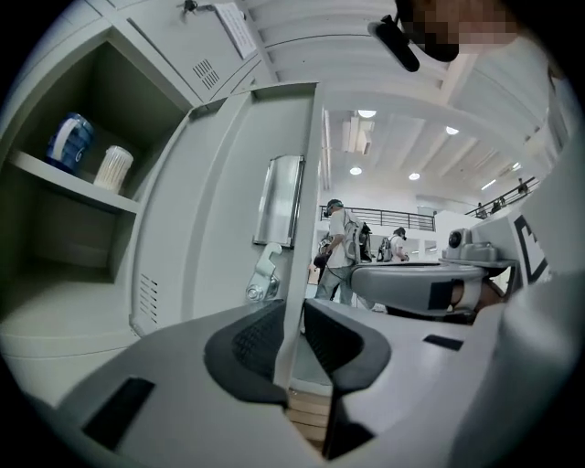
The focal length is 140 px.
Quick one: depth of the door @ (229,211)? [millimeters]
141 mm.
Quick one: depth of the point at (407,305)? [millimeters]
65 mm.
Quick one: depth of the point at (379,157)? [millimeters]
4197 mm.
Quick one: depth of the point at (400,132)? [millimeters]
3080 mm.
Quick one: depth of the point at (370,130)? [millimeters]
3416 mm.
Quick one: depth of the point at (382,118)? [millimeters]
2965 mm.
